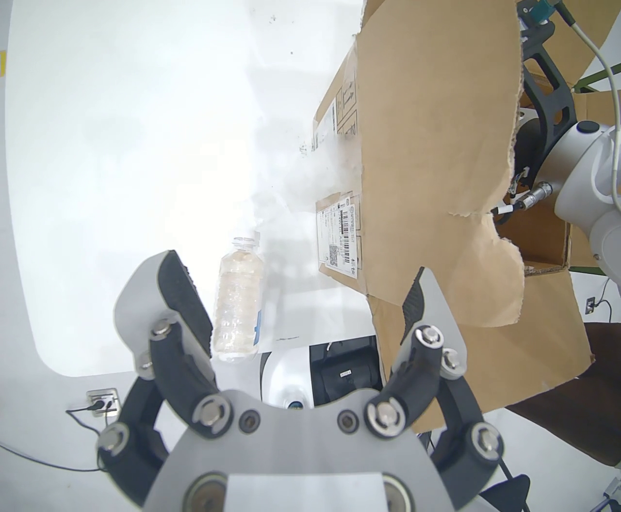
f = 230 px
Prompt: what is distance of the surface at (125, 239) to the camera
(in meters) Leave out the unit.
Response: 0.338

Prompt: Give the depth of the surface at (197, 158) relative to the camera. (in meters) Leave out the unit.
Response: 0.352

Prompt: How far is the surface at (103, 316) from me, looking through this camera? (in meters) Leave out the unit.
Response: 0.335

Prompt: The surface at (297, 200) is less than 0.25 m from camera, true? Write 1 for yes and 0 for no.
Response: 0

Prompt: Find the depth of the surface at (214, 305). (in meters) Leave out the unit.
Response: 0.362

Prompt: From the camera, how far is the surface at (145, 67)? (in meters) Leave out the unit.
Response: 0.323

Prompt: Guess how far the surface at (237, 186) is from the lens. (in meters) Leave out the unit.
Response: 0.367

